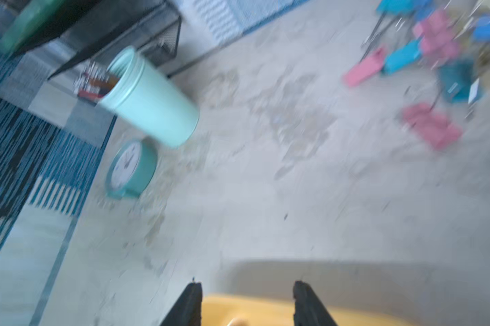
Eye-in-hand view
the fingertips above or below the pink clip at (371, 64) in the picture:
below
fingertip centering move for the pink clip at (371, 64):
16.4 centimeters right, 6.7 centimeters up
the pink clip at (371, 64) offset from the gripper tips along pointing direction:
27.1 centimeters
